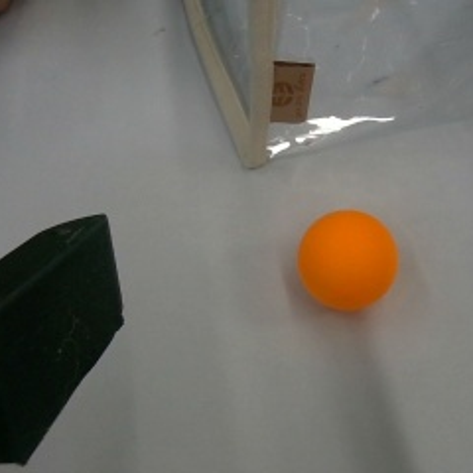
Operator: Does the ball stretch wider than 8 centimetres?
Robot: Nope.
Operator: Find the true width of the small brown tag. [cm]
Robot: 1.6 centimetres.
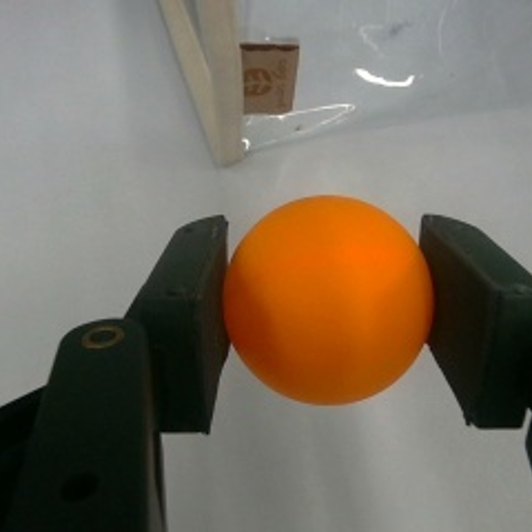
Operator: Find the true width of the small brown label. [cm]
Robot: 1.6 centimetres.
